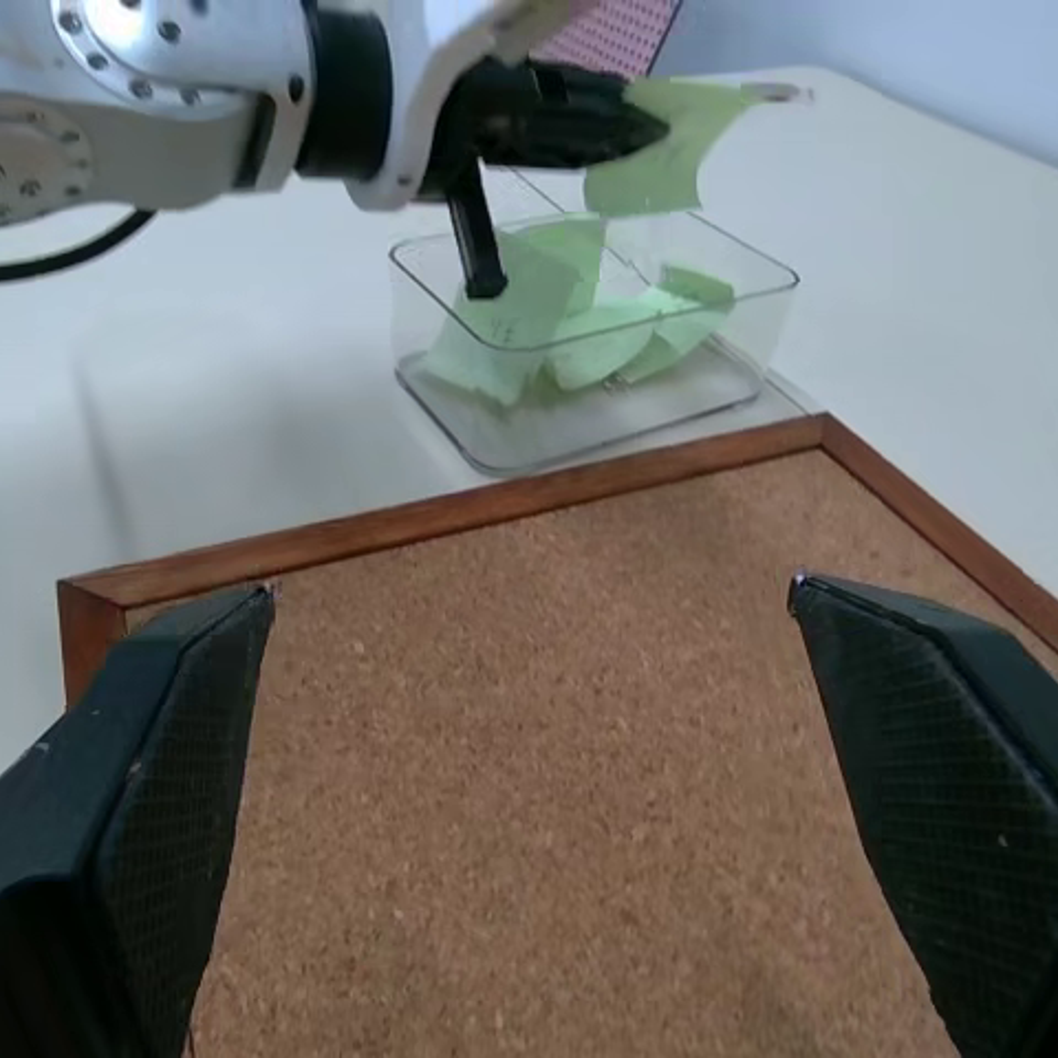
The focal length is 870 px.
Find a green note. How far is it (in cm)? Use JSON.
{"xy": [679, 137], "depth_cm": 32.0}
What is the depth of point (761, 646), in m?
0.255
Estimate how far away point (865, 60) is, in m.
0.815
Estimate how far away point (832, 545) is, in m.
0.291
